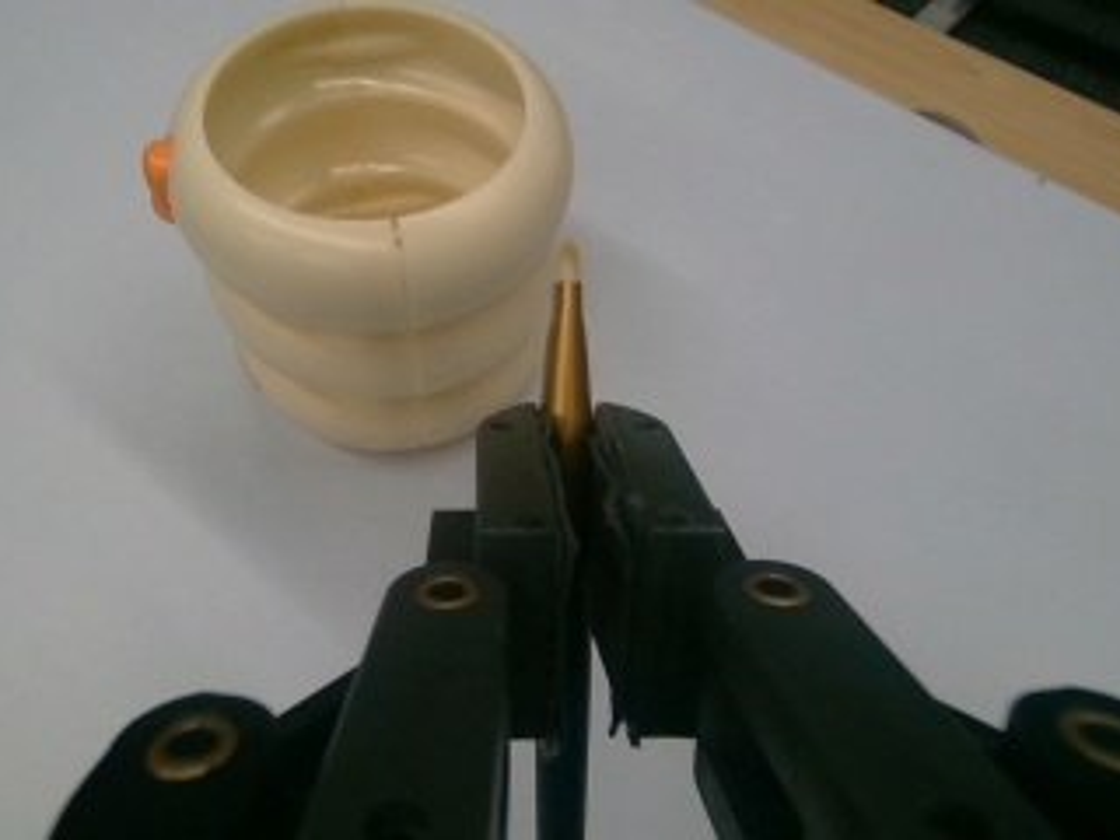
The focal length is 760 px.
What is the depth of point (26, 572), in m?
0.227
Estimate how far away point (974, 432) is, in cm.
26.7
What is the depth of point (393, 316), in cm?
18.2
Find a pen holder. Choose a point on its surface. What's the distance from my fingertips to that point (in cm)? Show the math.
Where the fingertips would meet: at (562, 464), depth ≈ 11.2 cm
Pen holder: at (358, 169), depth ≈ 24.9 cm
Forward = object depth - fingertip depth = 24.9 - 11.2 = 13.7 cm
Right of the fingertips ≈ -5.6 cm
Down from the fingertips ≈ -8.8 cm
Distance = √(forward² + right² + down²) = √(13.7² + (-5.6)² + (-8.8)²) = 17.2 cm
